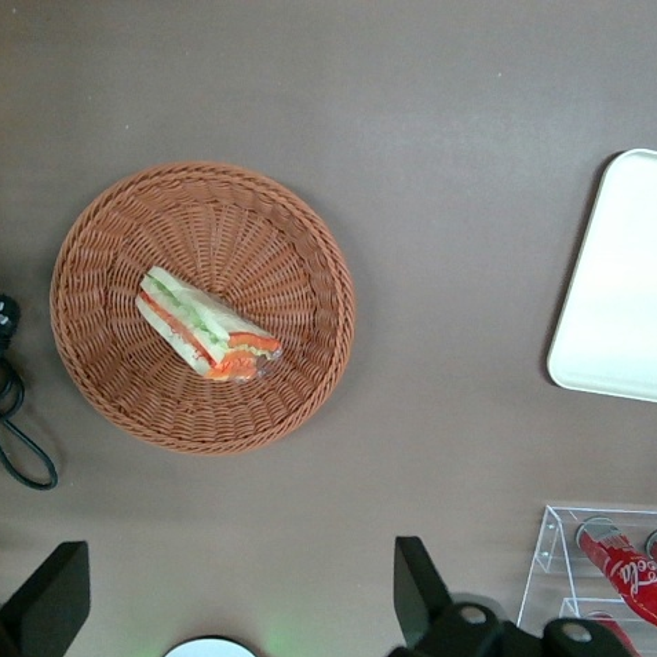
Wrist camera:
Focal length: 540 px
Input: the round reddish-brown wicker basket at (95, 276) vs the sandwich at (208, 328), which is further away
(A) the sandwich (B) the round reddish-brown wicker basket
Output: B
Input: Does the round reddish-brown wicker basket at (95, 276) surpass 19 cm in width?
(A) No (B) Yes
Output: B
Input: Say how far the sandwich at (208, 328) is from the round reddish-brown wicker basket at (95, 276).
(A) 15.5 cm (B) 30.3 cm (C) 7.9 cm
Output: A
